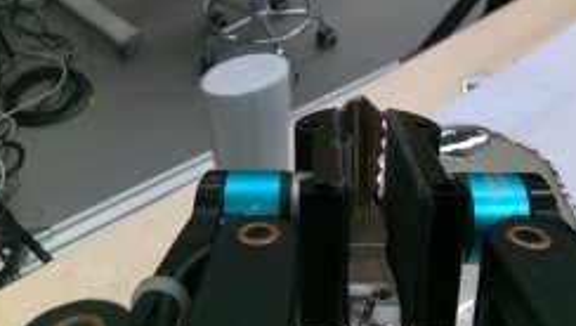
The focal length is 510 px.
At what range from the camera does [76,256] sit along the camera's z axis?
0.402 meters

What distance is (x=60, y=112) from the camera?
4.542ft

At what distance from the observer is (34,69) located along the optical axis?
146.5 cm

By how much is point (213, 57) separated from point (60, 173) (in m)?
0.516

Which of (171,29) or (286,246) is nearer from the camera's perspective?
(286,246)

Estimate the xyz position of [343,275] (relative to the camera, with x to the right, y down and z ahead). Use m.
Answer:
(0.009, 0.018, 0.082)

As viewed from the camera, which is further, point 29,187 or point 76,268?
point 29,187

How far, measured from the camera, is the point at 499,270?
66mm

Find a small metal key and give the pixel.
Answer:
[360,157]

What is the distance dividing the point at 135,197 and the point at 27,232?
23.7 cm

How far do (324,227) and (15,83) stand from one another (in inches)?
62.01

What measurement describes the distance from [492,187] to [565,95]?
1.522 ft

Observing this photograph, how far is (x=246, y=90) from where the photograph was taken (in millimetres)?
109

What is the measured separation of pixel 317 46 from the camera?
5.201 ft

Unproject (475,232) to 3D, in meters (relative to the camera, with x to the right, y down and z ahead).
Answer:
(0.030, 0.011, 0.080)

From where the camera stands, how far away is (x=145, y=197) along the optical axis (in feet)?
4.017

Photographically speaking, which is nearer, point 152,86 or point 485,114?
point 485,114

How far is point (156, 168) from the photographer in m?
1.279
